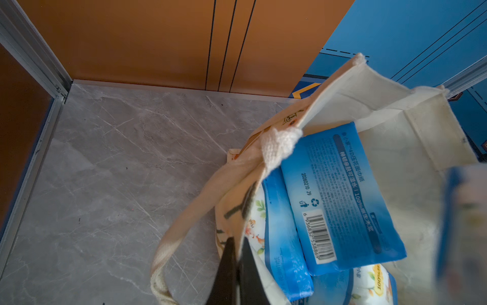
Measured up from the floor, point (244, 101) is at zero centimetres.
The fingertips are twenty-six centimetres off the floor.
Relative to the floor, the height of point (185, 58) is seven centimetres.
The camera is thirty-six centimetres above the floor.
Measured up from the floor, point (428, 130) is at twenty-six centimetres.
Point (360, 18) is twenty-two centimetres above the floor.
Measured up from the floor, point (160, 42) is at ten centimetres.
